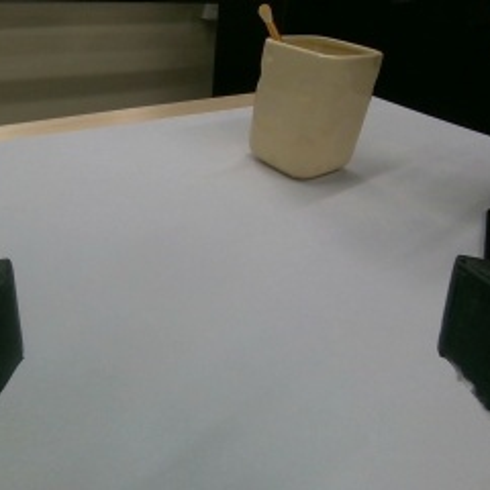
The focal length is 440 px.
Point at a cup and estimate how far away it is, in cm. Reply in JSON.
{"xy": [319, 70], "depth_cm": 35.1}
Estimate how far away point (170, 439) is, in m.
0.186
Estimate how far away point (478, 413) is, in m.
0.211
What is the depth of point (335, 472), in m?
0.180
